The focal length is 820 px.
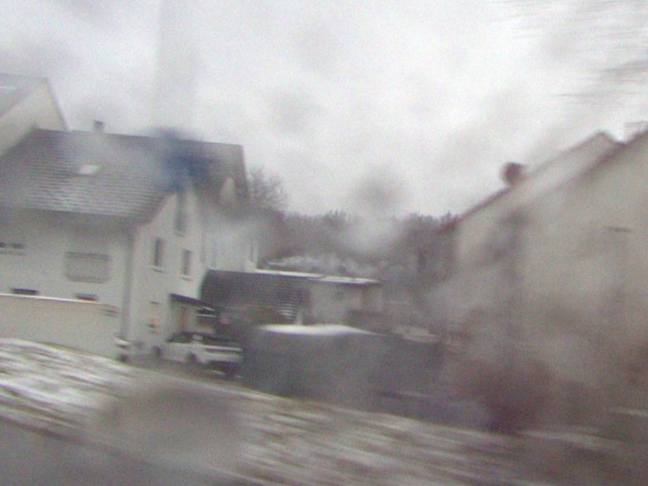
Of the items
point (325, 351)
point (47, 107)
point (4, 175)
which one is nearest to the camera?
point (325, 351)

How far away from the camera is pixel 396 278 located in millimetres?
12335

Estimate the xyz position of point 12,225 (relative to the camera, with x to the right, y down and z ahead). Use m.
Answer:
(-12.43, -0.50, 36.28)

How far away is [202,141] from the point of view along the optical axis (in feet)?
25.8

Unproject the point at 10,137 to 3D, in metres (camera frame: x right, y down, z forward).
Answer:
(-13.63, -4.30, 40.14)

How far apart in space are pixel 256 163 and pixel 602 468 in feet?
13.9

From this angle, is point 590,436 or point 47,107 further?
point 47,107

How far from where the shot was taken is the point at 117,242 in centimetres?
3547

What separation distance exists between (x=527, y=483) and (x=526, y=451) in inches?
33.9

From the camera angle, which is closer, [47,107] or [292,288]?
[47,107]

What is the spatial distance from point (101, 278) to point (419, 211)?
85.4ft

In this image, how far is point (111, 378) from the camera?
11950 millimetres

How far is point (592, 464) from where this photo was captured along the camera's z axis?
21.5ft

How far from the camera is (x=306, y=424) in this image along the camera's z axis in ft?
29.3

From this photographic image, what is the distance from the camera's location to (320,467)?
7565 millimetres

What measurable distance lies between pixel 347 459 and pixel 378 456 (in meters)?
0.35

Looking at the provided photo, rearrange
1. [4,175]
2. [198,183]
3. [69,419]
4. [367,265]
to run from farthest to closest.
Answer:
[4,175]
[367,265]
[69,419]
[198,183]

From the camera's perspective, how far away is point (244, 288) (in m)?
57.0

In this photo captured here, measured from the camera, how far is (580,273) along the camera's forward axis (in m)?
25.2

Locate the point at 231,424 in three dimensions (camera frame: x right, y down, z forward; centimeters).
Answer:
(-99, 191, 902)

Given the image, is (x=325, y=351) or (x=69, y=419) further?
(x=325, y=351)

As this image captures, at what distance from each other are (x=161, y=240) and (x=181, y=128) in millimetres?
976

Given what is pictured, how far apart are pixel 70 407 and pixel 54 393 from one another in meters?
0.71
